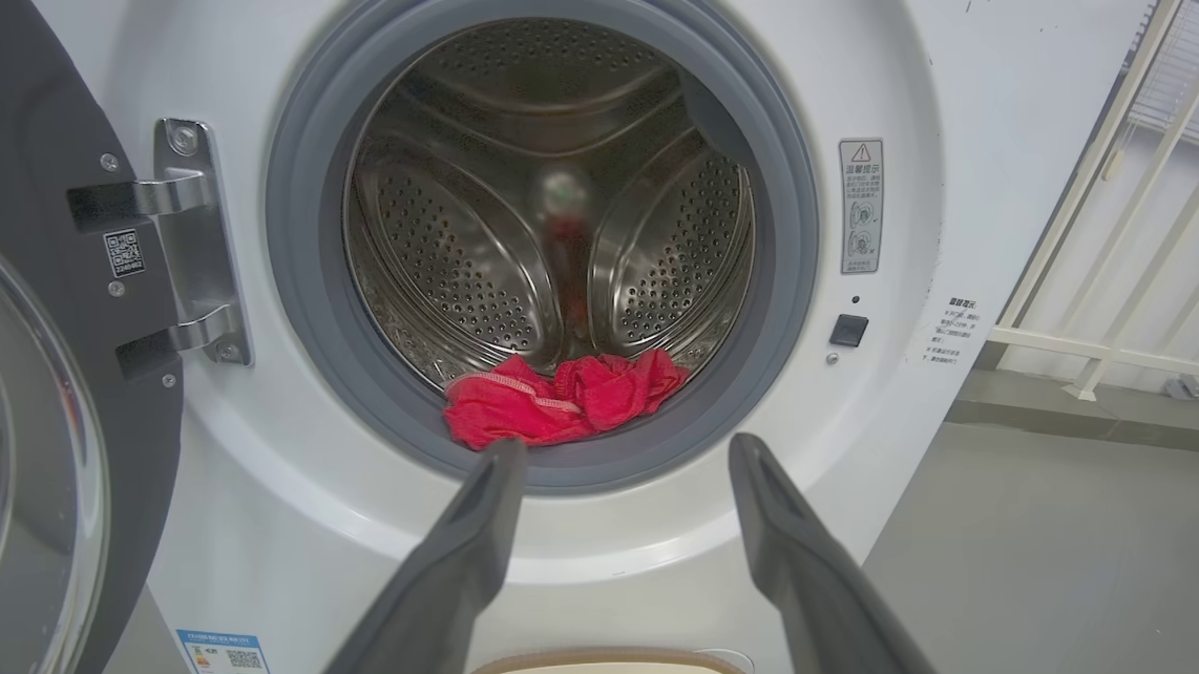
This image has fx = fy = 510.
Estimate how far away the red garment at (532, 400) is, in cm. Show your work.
Real span ≈ 18.1 cm
Edges: (450, 405), (674, 392)
Span in pixels = √((674 − 450)² + (405 − 392)²) = 224 px
Depth = focal length × real span / span in pixels = 510 × 18.1 / 224 = 41.2 cm
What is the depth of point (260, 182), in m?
0.27
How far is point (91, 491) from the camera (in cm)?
16.2
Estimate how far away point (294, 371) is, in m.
0.32
